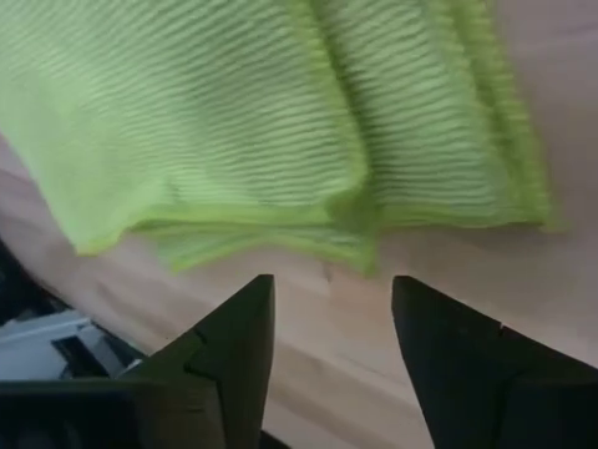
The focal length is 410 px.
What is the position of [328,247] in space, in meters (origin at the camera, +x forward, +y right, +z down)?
(0.114, 0.008, 0.006)

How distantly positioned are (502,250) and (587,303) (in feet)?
0.07

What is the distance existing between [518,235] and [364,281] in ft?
0.17

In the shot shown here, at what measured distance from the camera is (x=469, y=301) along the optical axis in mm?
109

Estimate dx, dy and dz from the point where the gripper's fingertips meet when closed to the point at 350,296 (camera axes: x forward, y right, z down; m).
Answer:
(0.029, 0.005, 0.007)

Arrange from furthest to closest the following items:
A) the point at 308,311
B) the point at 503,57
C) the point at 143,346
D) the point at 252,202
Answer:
the point at 143,346
the point at 308,311
the point at 252,202
the point at 503,57

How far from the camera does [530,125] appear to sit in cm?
7.3

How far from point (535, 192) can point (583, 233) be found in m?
0.01

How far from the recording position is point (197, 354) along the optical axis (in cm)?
6.4

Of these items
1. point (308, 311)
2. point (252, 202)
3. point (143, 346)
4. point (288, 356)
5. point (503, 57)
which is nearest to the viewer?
point (503, 57)

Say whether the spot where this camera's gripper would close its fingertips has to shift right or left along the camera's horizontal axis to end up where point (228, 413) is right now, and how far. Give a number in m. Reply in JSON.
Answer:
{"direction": "left", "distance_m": 0.023}

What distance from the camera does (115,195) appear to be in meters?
0.14

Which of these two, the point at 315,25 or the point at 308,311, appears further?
the point at 308,311

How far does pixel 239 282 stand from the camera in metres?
0.18

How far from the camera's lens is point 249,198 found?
11.5cm

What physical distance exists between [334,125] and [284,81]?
1.5cm

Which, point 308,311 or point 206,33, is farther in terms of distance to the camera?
point 308,311

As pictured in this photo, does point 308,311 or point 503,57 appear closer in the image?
point 503,57

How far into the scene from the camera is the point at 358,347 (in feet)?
0.51

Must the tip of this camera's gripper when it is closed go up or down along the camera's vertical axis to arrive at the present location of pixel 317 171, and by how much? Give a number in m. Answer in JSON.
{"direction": "up", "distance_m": 0.031}

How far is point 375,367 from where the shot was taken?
0.16 m

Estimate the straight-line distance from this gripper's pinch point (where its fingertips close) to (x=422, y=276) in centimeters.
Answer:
2.3

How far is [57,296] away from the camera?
451mm

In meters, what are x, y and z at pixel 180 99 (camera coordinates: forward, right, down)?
(0.106, -0.031, -0.033)

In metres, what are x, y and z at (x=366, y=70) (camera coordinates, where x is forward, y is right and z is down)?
(0.082, 0.014, -0.031)

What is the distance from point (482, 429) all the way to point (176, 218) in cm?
9.7

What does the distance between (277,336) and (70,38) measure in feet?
0.46
